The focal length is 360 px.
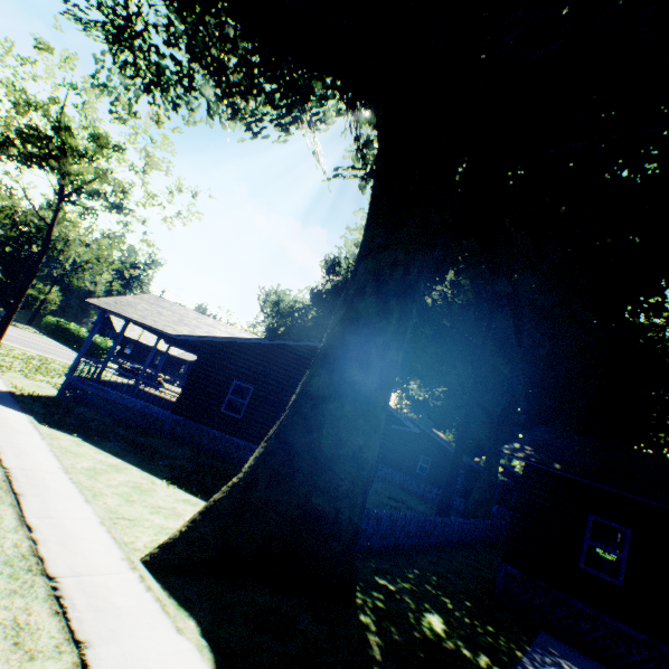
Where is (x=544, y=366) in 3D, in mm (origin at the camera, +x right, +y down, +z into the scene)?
(15409, 2379, 26106)

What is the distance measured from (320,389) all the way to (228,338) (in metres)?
10.3

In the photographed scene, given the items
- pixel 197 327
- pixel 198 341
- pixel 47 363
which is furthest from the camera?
pixel 47 363

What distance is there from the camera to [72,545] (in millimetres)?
5632

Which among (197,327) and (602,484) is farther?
(197,327)

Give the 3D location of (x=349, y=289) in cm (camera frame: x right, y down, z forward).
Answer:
(40, -115, 925)

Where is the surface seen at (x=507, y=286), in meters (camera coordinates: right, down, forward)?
(7.81, -2.12, 16.12)

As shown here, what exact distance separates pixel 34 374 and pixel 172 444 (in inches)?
402

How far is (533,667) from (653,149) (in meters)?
16.1

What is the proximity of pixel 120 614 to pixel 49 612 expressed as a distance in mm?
782

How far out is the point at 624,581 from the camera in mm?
10044

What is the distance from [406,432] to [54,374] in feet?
95.5

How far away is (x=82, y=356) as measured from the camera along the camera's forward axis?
1682 cm

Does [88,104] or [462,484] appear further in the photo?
[462,484]

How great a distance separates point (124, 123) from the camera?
23213 millimetres

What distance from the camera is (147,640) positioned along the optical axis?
4316mm

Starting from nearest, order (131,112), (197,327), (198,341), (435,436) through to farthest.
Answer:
(198,341) < (197,327) < (131,112) < (435,436)

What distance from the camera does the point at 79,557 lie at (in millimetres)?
5403

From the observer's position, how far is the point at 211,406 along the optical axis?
1707 cm

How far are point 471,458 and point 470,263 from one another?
84.4 ft

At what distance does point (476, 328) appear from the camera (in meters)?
23.3

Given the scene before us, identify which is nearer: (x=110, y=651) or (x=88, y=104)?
(x=110, y=651)

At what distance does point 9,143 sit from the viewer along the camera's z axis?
90.8ft
